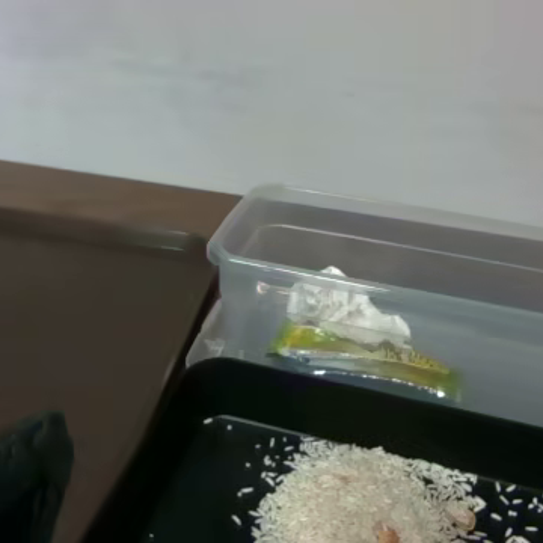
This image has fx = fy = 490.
Please tell me if, in the camera image, the end effector must shift up or down to be aimed at the black tray at (174, 503).
down
How far from the tips of my gripper is the large dark brown serving tray at (9, 314), in centimeters?
about 36.3 cm
For the black tray at (174, 503), what's the left/right correction for the gripper, in centimeters?
left by 6.8 cm
Tool tip moves 20 cm along its heading. Still short of the black tray at (174, 503) afterwards? (Y/N)
N
